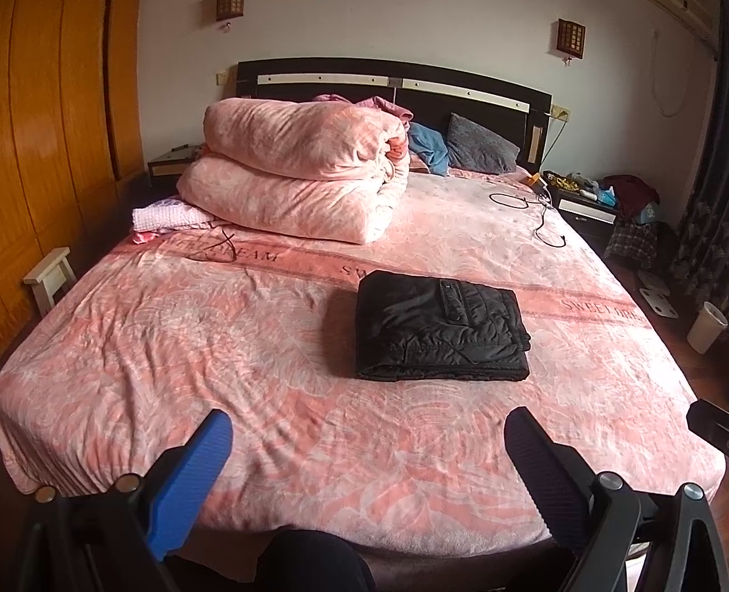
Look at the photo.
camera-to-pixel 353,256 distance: 89.2 cm
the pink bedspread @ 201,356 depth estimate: 56.7 cm
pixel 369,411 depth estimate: 51.4 cm
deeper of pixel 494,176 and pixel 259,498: pixel 494,176
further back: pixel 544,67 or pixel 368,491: pixel 544,67
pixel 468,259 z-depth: 93.1 cm
